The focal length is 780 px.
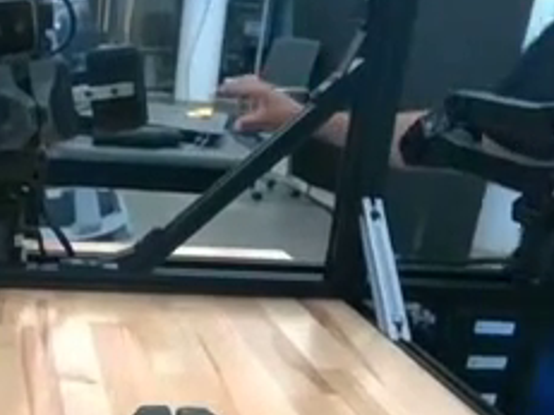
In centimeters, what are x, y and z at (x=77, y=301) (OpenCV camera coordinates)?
(-17.6, 8.2, 67.2)

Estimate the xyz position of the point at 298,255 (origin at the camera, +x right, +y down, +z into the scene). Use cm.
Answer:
(2.1, 5.6, 90.5)

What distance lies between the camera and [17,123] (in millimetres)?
535

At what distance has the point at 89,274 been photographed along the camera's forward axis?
0.726m

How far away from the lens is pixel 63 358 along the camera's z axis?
552mm

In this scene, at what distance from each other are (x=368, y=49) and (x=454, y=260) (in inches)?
12.52

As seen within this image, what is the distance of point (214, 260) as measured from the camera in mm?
809

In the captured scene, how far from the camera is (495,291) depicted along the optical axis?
90.8 cm

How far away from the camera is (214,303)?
0.721 meters

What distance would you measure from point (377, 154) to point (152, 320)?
1.023 feet

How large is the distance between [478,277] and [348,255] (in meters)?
0.193

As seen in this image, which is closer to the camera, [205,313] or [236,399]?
[236,399]

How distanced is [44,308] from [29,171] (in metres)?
0.138

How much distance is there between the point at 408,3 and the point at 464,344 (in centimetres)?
37.1

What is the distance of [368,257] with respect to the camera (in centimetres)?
78.4

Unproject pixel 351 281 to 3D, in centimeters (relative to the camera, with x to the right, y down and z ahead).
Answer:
(7.0, 7.5, 80.2)

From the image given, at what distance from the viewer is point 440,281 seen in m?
0.906

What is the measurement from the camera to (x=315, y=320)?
71.8 centimetres

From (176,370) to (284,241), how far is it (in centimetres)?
38.1
